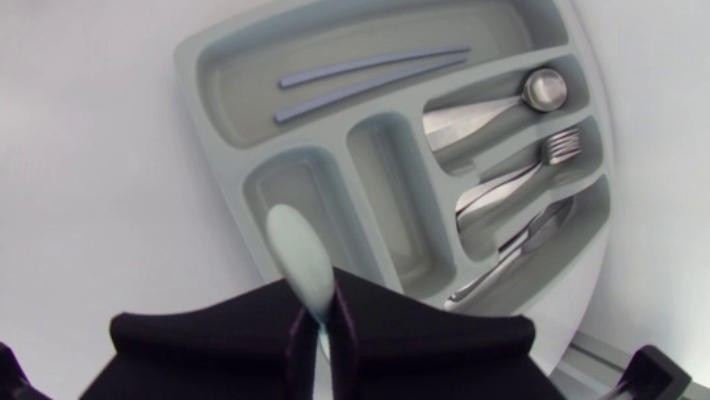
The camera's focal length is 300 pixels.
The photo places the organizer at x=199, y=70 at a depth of 15.1 cm.
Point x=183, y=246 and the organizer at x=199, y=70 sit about 11.9 cm from each other.
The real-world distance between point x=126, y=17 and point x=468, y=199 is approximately 32.2 cm.
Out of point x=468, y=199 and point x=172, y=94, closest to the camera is point x=172, y=94.
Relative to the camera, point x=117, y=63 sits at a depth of 15.3 cm.
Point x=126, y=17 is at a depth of 14.9 cm.
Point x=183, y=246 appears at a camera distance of 18.1 cm.
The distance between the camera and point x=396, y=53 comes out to 21.6 cm.
